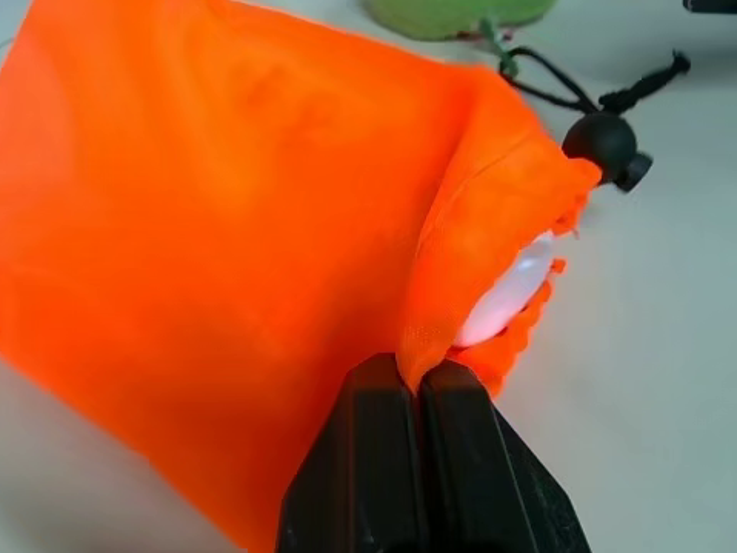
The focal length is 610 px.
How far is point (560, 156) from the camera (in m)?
0.097
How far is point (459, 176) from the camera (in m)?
0.100
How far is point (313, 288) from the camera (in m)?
0.129
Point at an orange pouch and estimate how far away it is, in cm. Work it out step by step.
Position in the image: (208, 119)
Opposite edges: (102, 427), (350, 33)
Apparent size = √((350 − 102)² + (427 − 33)²) = 466 px
True size ≈ 11.6 cm
Depth = focal length × true size ÷ apparent size = 610 × 11.6 ÷ 466 = 15.2 cm
